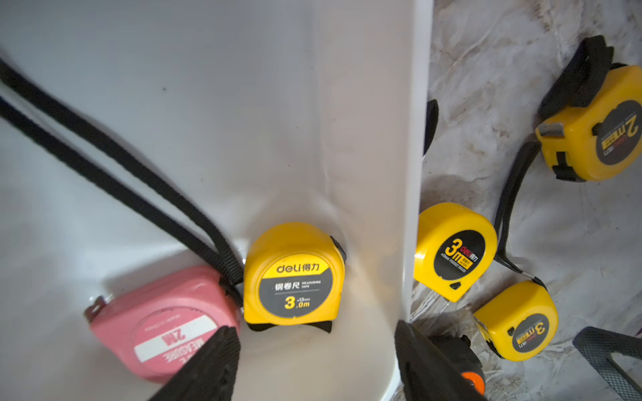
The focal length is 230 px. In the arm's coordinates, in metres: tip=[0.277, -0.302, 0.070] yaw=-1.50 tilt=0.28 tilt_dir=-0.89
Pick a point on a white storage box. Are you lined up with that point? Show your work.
White storage box: at (266, 99)
Going straight down, the gripper lands at: (305, 293)
Error right in the image ≈ -0.014 m
Error up in the image ≈ 0.092 m
Image right, in the arm's axes = (cos(yaw), sin(yaw)) = (cos(-1.50), sin(-1.50)) = (0.071, -0.997)
Image up, in the arm's axes = (-sin(yaw), cos(yaw)) = (0.997, 0.071)
Move = error right * image right + error up * image up = -0.014 * (0.071, -0.997) + 0.092 * (0.997, 0.071) = (0.091, 0.020) m
New position = tip + move = (0.277, -0.302) + (0.091, 0.020) = (0.368, -0.282) m
Length of the move = sqrt(0.091^2 + 0.020^2) = 0.093 m
Lined up (within 0.02 m)? 0.093 >= 0.02, so no
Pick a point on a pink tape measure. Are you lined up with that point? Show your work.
Pink tape measure: at (157, 323)
Going straight down, the gripper lands at: (305, 293)
Error right in the image ≈ -0.077 m
Error up in the image ≈ -0.011 m
Image right, in the arm's axes = (cos(yaw), sin(yaw)) = (cos(-1.50), sin(-1.50)) = (0.071, -0.997)
Image up, in the arm's axes = (-sin(yaw), cos(yaw)) = (0.997, 0.071)
Move = error right * image right + error up * image up = -0.077 * (0.071, -0.997) + (-0.011) * (0.997, 0.071) = (-0.016, 0.076) m
New position = tip + move = (0.277, -0.302) + (-0.016, 0.076) = (0.261, -0.226) m
Length of the move = sqrt((-0.016)^2 + 0.076^2) = 0.078 m
Lined up (within 0.02 m)? 0.078 >= 0.02, so no
